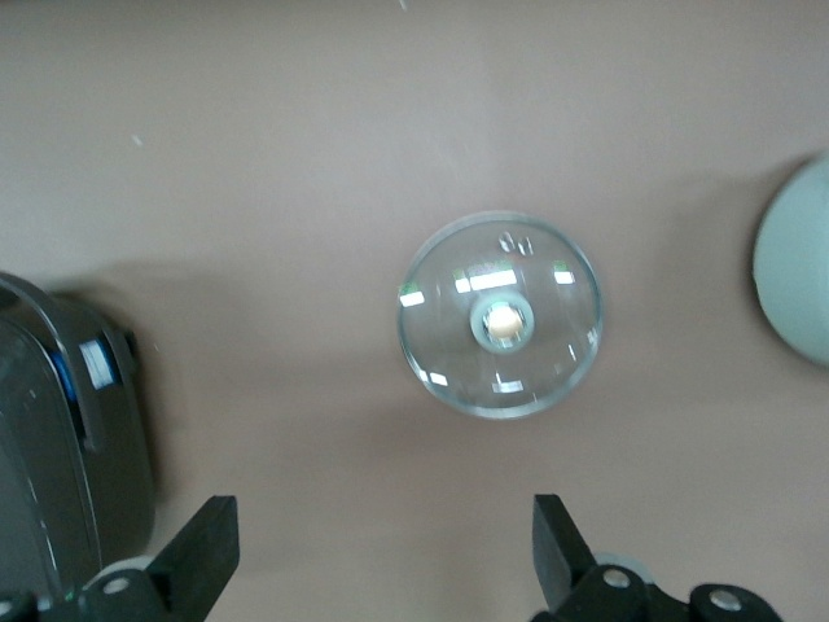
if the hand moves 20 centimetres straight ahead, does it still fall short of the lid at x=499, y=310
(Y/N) Y
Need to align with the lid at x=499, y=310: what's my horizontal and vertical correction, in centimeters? right 10.0; up 3.4
